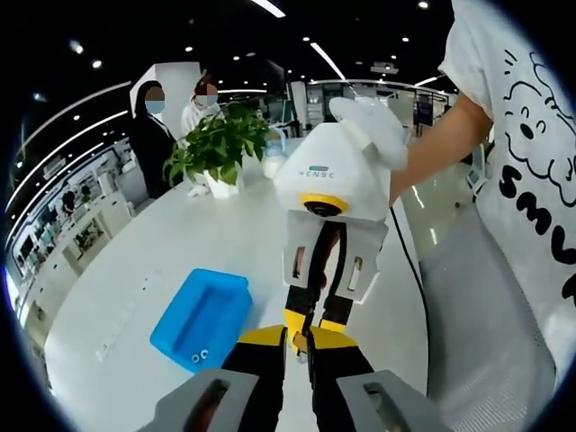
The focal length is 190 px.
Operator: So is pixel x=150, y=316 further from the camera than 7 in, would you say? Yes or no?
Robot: yes
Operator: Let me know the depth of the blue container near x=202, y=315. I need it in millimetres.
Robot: approximately 279 mm
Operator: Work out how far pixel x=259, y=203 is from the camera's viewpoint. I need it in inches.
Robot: approximately 22.7 in
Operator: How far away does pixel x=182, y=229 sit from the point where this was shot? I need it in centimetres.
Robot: approximately 52.2 cm
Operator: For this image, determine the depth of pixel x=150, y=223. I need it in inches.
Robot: approximately 23.5 in
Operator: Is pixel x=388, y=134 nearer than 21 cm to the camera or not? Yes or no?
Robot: yes
